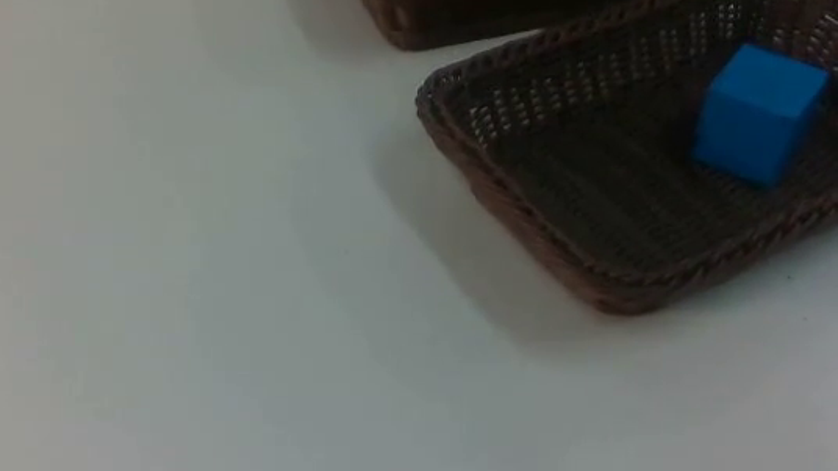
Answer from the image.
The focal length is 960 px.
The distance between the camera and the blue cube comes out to 0.516 meters.
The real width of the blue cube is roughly 0.056 meters.
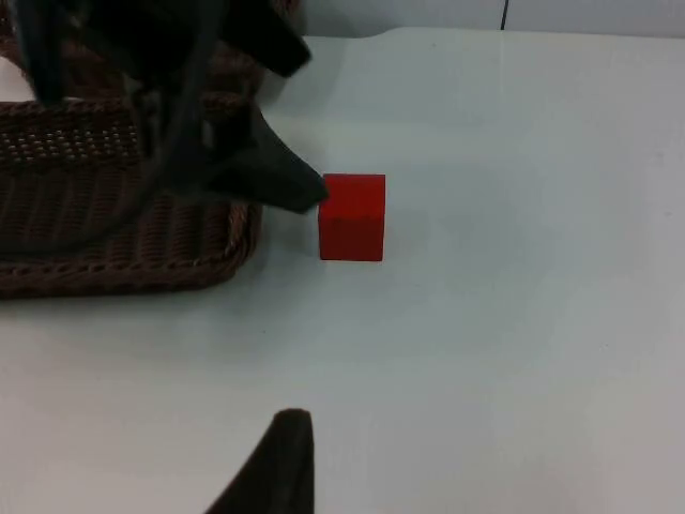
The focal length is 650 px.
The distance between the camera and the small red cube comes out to 0.472 meters.
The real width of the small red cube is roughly 0.046 meters.
